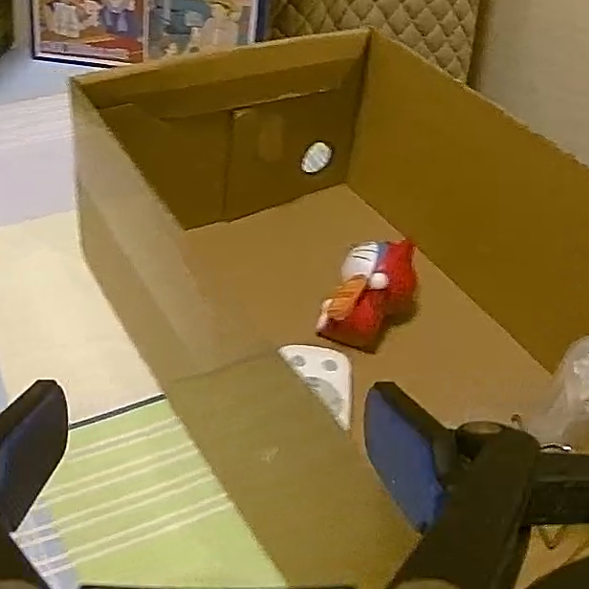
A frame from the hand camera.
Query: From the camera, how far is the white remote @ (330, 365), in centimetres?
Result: 37.4 cm.
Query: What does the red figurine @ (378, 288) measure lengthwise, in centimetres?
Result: 6.5 cm.
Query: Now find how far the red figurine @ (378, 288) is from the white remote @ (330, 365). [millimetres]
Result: 51 mm.
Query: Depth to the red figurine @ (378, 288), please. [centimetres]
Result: 38.6 cm.
